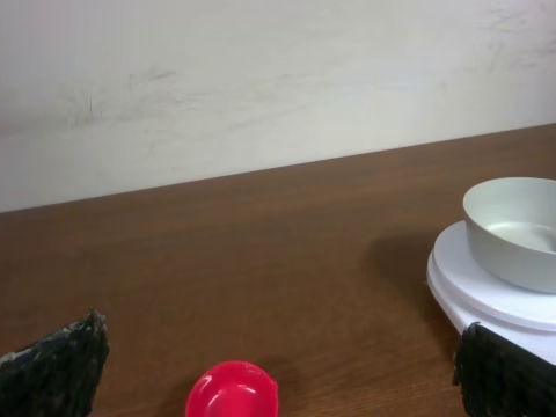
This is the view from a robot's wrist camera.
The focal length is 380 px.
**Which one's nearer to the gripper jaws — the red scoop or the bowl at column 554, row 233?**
the red scoop

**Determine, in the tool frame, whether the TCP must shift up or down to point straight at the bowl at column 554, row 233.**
down

